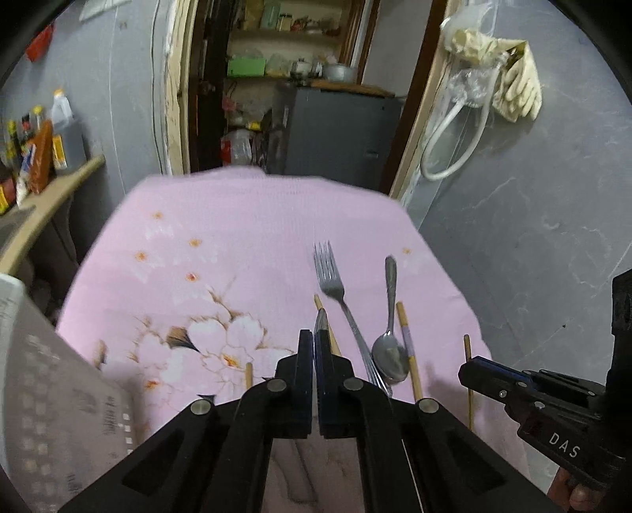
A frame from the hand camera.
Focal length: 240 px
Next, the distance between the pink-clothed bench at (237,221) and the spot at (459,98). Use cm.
Approximately 60.0 centimetres.

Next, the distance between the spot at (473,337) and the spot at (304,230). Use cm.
Approximately 24.4 centimetres.

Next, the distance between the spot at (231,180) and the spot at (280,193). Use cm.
Approximately 8.0 centimetres.

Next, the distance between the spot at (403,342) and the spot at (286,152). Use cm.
Approximately 92.3 centimetres.

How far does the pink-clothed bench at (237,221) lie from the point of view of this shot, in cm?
Roughly 28.1 centimetres.

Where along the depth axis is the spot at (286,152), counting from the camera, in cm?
The spot at (286,152) sits about 91.5 centimetres away.

